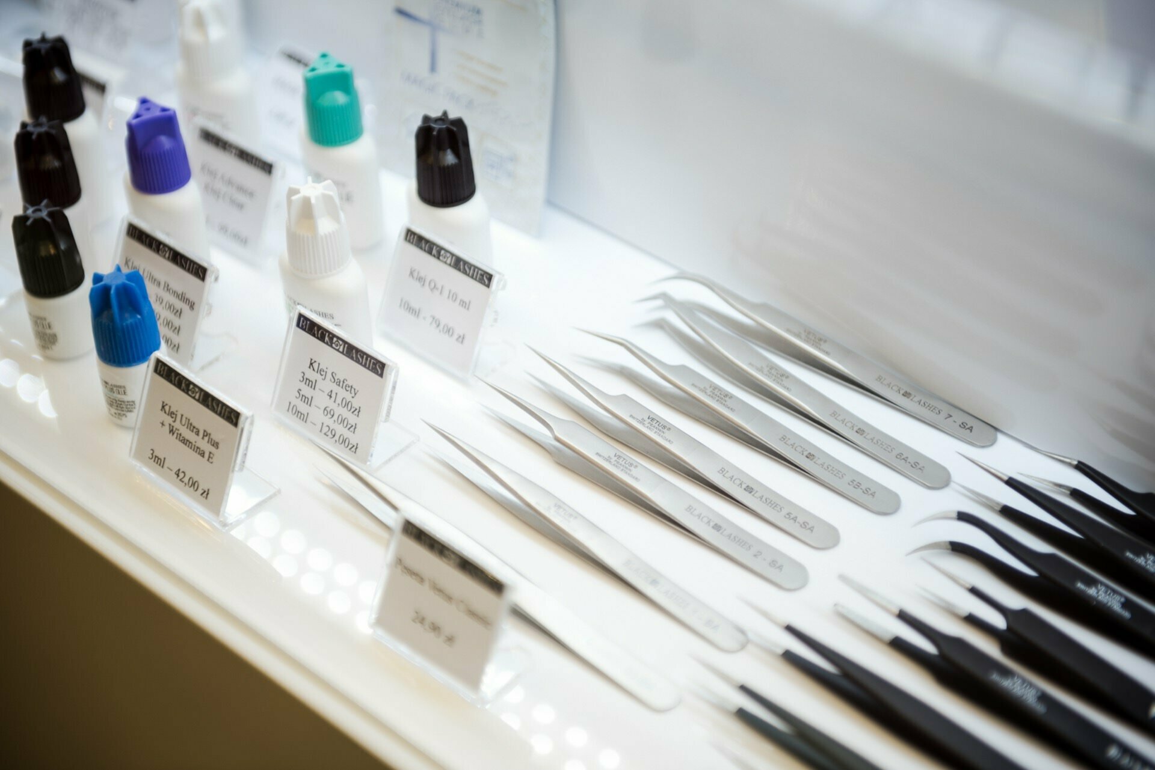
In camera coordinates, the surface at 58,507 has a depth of 38.7 cm.
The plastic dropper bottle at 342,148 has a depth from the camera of 44.2 cm.
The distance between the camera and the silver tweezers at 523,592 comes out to 36.3 cm.
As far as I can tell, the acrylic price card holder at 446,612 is 34.2 cm from the camera.
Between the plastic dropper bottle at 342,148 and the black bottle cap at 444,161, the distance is 4.5 cm.
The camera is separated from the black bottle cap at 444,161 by 41.4 cm.
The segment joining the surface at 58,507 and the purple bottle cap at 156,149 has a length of 10.8 cm.
